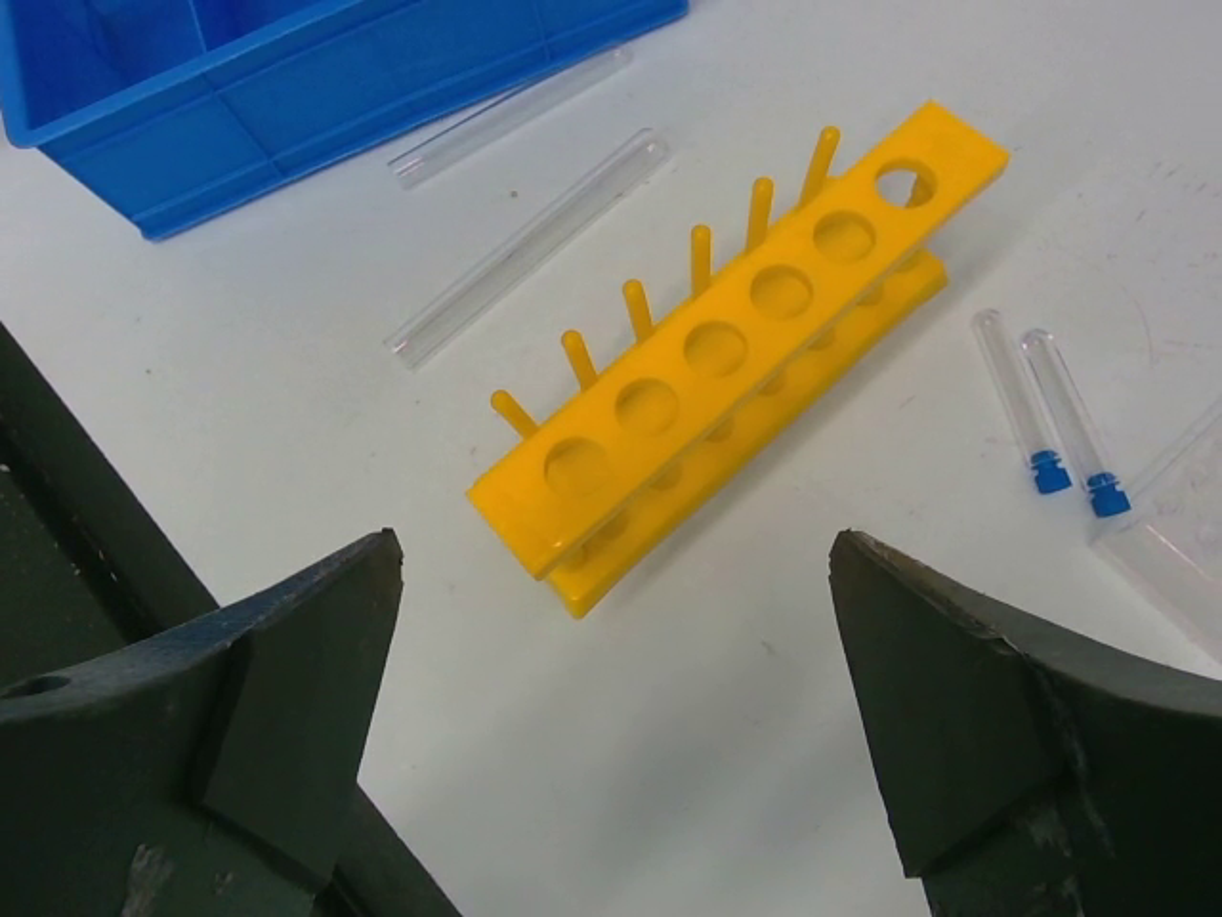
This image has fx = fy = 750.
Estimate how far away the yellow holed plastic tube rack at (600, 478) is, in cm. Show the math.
Real span ≈ 22.7 cm
Edge pixels: (503, 538), (958, 121)
Apparent span = √((958 - 503)² + (538 - 121)²) = 617 px
Depth = focal length × real span / apparent span = 750 × 22.7 / 617 = 27.6 cm
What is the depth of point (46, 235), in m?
0.434
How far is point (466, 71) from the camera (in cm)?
40.3
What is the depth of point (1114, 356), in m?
0.334
